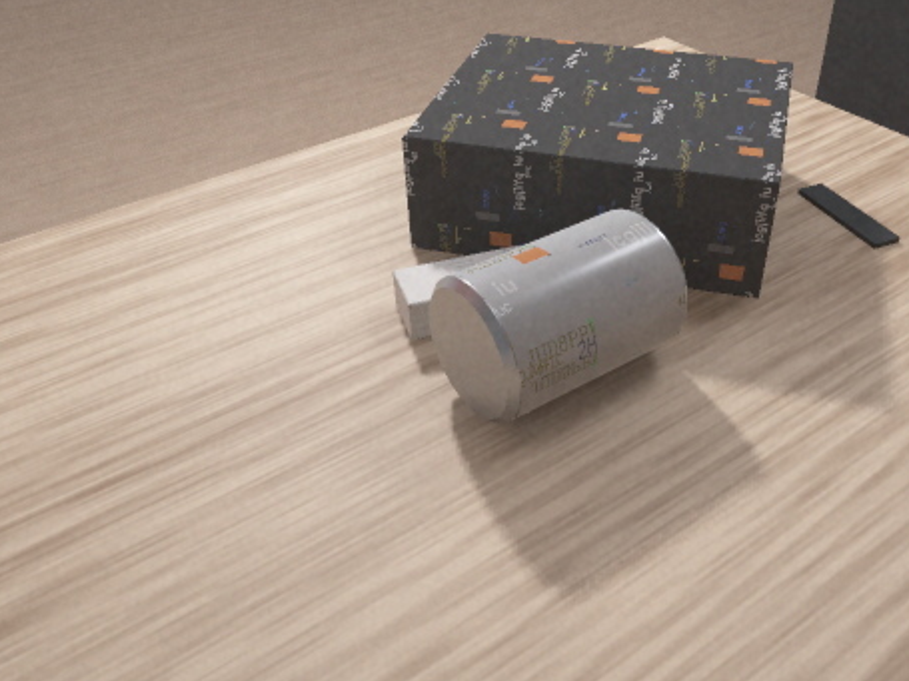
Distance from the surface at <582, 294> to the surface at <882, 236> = 25 cm
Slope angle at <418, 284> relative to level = 0°
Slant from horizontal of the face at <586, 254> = 14°
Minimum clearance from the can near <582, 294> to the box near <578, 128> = 3 cm
